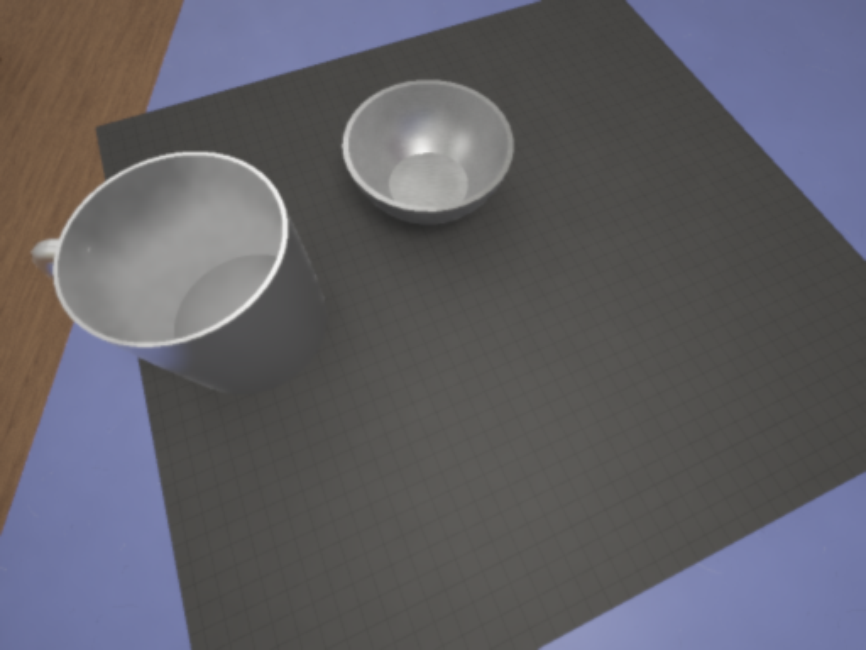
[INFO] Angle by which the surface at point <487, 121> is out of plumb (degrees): 15°
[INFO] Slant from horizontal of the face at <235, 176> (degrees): 90°
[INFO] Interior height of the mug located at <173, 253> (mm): 78 millimetres
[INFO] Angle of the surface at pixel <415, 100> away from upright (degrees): 16°
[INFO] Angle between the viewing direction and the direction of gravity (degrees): 22°
